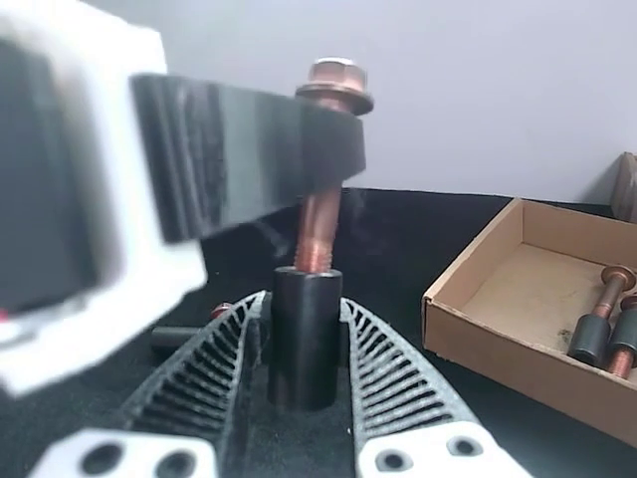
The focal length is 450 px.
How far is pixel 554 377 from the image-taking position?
22.4 centimetres

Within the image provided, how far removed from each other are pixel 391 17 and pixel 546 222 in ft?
0.715

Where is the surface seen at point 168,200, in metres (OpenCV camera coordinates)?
(-0.021, -0.005, 0.066)

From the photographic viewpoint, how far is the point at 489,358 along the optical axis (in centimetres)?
24.8

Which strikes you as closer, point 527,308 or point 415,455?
point 415,455

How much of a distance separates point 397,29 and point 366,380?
376 millimetres

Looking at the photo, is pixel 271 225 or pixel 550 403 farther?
pixel 271 225

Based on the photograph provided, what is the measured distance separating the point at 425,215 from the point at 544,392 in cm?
21.8

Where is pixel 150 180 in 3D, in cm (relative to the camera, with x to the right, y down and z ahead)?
(-2.3, -0.7, 6.4)

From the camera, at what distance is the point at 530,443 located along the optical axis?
223 mm

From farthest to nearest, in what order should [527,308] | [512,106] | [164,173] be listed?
[512,106] > [527,308] > [164,173]

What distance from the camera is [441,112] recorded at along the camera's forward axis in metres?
0.425

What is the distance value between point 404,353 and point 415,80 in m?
0.365

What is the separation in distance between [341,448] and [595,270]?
0.225 metres

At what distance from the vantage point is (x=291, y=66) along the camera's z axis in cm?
45.4

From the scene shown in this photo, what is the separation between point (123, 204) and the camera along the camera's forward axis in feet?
0.202

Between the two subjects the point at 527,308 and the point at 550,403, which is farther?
the point at 527,308

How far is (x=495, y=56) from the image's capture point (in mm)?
386

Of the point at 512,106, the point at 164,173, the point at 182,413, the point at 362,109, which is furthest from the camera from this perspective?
the point at 512,106

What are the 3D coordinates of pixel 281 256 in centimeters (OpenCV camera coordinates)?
(-2.9, 2.1, 39.5)

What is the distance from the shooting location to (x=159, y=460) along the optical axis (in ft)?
0.233

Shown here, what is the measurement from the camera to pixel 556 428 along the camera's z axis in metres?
0.228

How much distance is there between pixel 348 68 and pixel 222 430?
0.282ft
